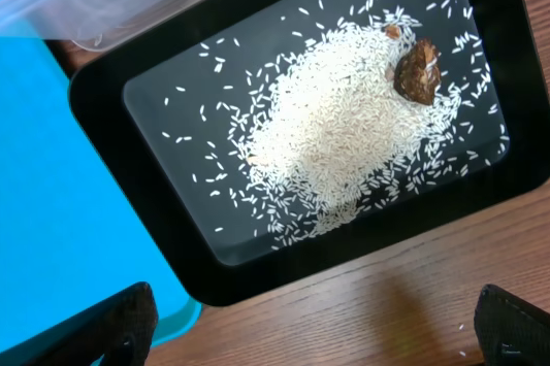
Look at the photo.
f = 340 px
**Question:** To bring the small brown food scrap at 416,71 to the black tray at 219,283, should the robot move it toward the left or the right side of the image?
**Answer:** Left.

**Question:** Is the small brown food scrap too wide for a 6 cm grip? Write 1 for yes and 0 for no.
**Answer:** 0

